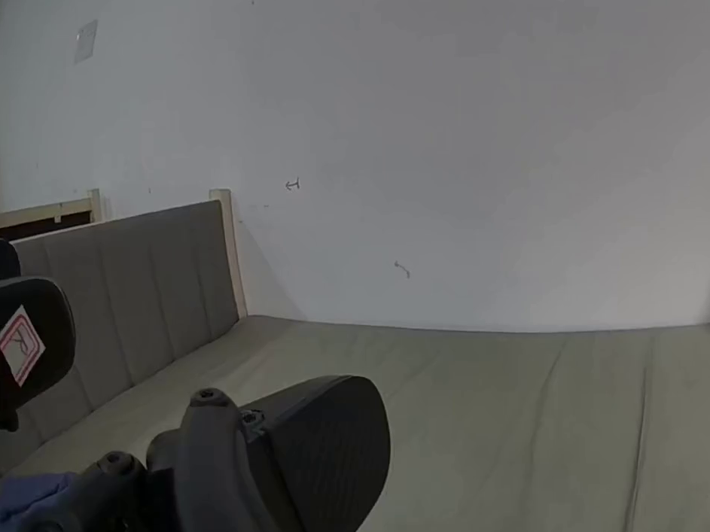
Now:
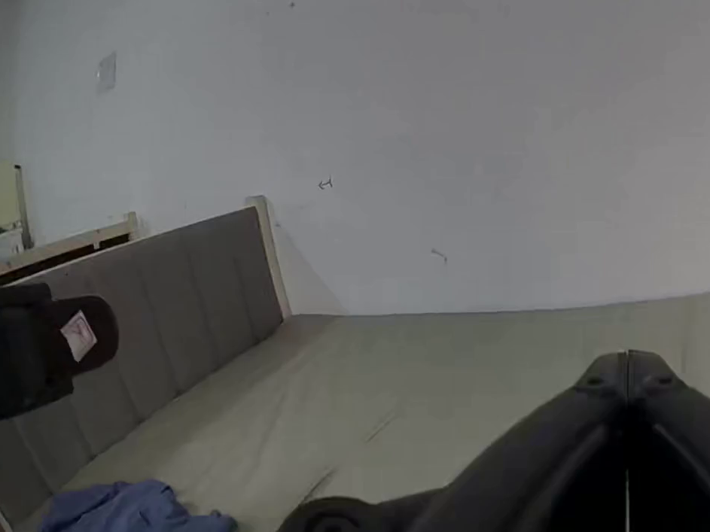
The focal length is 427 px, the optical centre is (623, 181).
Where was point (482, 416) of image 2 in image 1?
[439, 438]
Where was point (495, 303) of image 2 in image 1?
[455, 322]
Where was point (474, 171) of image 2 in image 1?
[444, 188]
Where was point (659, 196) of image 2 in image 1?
[627, 228]
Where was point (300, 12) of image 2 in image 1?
[285, 5]
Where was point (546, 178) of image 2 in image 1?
[516, 201]
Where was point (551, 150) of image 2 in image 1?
[523, 174]
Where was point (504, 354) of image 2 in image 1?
[462, 376]
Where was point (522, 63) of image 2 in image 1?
[502, 83]
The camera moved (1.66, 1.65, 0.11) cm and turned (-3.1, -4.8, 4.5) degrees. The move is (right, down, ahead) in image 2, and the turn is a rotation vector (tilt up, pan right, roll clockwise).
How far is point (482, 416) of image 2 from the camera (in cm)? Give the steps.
In image 1: (439, 438)
Lens distortion: too large to triangulate
Estimated depth ~ 63.9 cm
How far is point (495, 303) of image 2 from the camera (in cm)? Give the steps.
In image 1: (455, 322)
Lens distortion: too large to triangulate
Estimated depth ~ 110.6 cm
